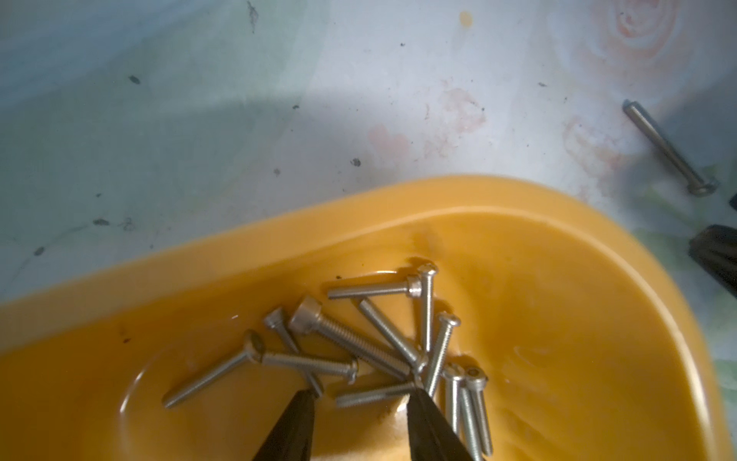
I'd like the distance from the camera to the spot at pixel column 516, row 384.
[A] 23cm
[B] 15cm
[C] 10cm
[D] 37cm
[C]
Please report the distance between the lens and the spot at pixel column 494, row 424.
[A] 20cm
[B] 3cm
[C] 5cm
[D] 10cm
[D]
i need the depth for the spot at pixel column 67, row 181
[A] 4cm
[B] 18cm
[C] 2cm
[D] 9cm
[D]
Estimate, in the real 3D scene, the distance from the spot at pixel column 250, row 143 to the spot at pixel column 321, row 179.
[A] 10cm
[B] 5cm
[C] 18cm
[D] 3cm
[D]
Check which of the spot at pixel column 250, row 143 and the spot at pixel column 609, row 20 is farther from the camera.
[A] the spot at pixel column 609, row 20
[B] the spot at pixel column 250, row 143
[A]
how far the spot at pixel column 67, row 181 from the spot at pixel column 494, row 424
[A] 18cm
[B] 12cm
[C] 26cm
[A]
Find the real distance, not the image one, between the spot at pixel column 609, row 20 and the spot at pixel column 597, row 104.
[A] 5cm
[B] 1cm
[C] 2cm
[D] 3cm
[D]
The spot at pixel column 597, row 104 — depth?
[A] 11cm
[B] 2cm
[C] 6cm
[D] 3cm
[A]
